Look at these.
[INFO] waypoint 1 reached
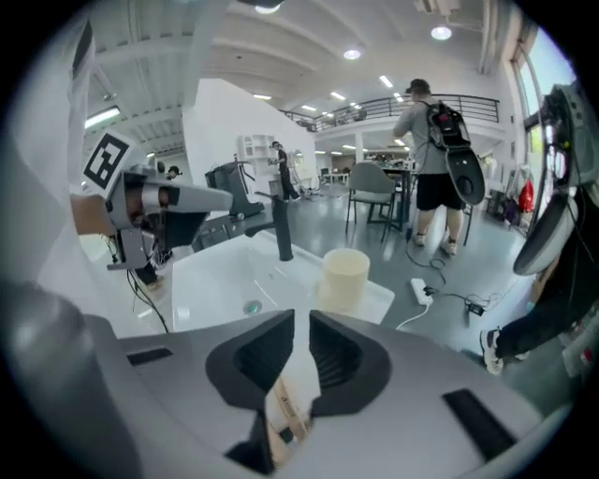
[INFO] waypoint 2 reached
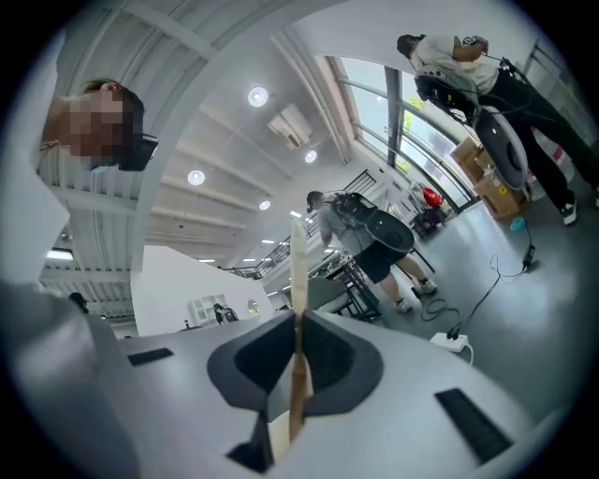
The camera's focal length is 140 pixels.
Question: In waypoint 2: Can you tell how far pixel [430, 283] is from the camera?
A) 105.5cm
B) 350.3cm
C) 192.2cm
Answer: A)

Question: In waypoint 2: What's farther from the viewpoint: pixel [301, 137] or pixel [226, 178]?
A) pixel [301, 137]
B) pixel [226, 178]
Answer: B)

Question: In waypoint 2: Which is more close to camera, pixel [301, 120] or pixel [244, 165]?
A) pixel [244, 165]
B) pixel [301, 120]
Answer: B)

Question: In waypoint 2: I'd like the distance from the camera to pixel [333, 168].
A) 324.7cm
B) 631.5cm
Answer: B)

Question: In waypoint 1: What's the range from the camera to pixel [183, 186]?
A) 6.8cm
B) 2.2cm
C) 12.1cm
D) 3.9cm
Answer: C)

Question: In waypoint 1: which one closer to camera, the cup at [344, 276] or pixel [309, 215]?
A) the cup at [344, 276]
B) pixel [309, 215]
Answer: A)

